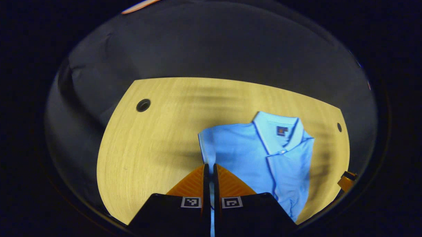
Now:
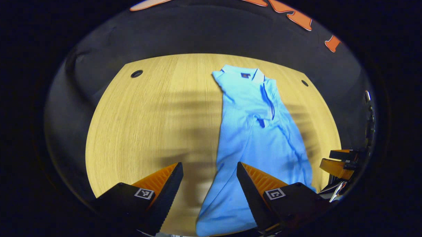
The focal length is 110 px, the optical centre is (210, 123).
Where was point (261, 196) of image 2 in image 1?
on the gripper
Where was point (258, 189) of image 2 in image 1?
on the gripper
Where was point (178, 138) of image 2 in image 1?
hidden
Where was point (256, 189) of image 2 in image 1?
on the gripper
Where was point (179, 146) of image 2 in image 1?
hidden
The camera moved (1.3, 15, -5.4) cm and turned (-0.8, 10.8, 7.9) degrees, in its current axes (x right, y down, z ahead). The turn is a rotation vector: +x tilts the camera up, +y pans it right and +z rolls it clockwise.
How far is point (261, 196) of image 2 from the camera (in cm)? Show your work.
Match in image 1: it moves with the camera, so can't triangulate
Depth by eye ≈ 6.6 cm
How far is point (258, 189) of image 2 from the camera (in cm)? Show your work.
Match in image 1: it moves with the camera, so can't triangulate
Depth by eye ≈ 7.9 cm
